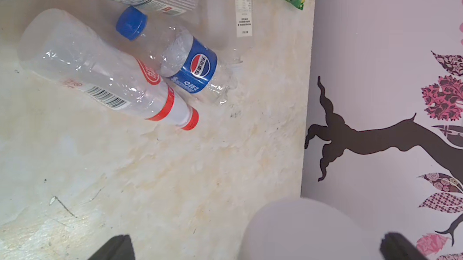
<question>If the red-capped bottle near (102, 78) and the blue-labelled bottle near (189, 58) swapped places, would the red-capped bottle near (102, 78) end up farther right in the picture?</question>
<answer>yes</answer>
<question>After the wrist spins the camera half a turn around its viewing axis, where would the blue-labelled bottle near (189, 58) be relative to the red-capped bottle near (102, 78): right or left?</question>
<answer>left</answer>
